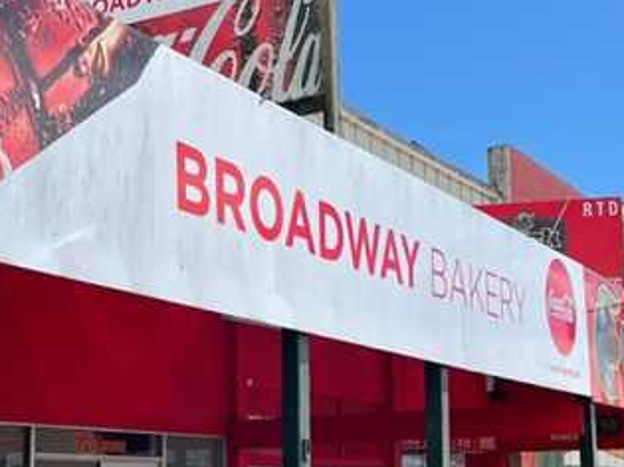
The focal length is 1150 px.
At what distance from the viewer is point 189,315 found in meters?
11.4

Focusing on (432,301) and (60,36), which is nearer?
(60,36)

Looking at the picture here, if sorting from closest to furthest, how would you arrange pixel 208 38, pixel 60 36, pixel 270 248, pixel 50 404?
pixel 60 36
pixel 270 248
pixel 208 38
pixel 50 404

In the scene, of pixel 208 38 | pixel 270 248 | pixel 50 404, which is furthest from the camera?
pixel 50 404

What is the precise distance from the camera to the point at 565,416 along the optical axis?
10985 mm

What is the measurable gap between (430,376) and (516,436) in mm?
4750

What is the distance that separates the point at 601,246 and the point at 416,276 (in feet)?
39.9

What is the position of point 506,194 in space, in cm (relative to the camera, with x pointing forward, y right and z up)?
(1981, 332, 65)

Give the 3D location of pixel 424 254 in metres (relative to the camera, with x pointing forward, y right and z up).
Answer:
(7.81, 0.76, -0.15)

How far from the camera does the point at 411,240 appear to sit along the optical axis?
7.64 metres

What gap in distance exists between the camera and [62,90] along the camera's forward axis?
4882 millimetres

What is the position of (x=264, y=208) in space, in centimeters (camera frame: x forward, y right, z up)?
(615, -25, 13)

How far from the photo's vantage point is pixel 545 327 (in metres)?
9.88

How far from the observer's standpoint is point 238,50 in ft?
24.1

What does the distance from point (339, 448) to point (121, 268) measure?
9393mm

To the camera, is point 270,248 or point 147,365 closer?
point 270,248

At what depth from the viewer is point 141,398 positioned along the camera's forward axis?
1077 centimetres

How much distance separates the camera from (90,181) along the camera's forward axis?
16.2 ft

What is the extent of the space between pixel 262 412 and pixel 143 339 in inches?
87.0

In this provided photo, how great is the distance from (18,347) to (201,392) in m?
2.66

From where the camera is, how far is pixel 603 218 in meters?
19.3

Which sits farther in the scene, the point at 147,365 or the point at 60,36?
the point at 147,365

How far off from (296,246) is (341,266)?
19.9 inches
